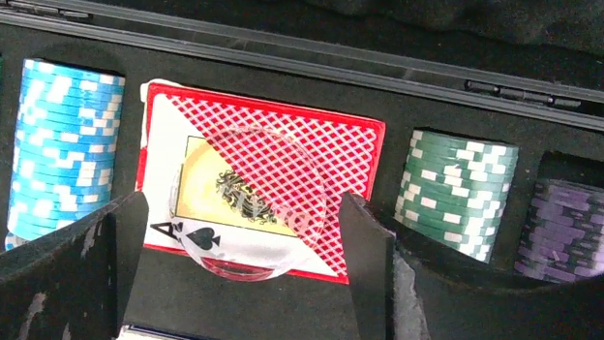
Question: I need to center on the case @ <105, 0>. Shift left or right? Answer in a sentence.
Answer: Compared with the jaws, the case @ <105, 0> is off to the left.

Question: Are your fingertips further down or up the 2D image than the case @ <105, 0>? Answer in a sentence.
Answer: The fingertips are further down in the 2D image.

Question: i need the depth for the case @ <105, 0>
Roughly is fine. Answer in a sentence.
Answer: The depth at the case @ <105, 0> is 0.16 m.

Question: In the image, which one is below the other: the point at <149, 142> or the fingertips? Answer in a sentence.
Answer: The fingertips appear below the point at <149, 142> in the image.

